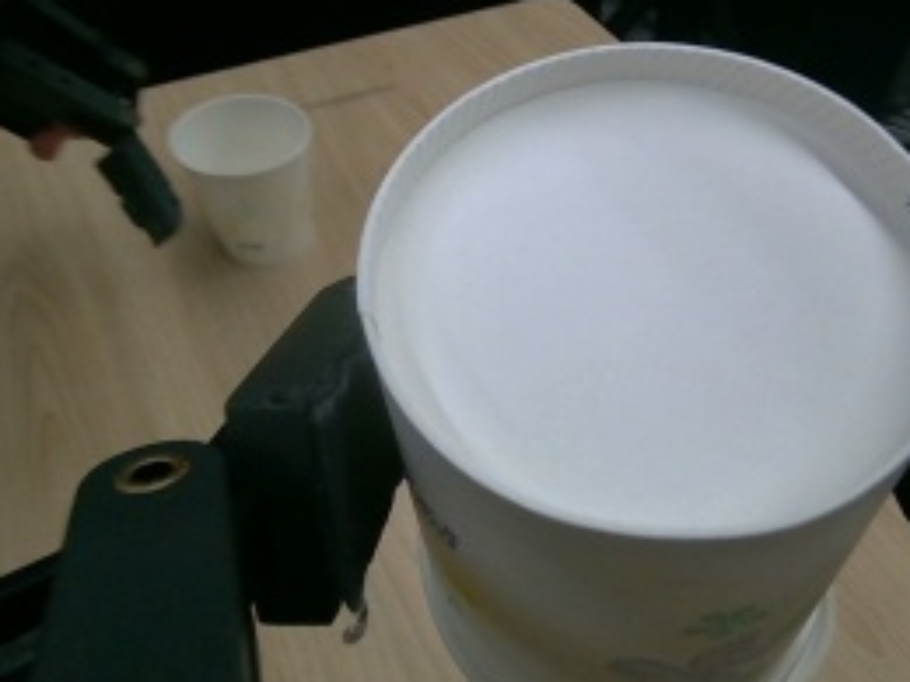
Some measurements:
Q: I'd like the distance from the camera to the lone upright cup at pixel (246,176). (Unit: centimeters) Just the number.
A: 39.5
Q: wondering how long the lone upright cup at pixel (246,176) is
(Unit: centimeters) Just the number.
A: 9.4
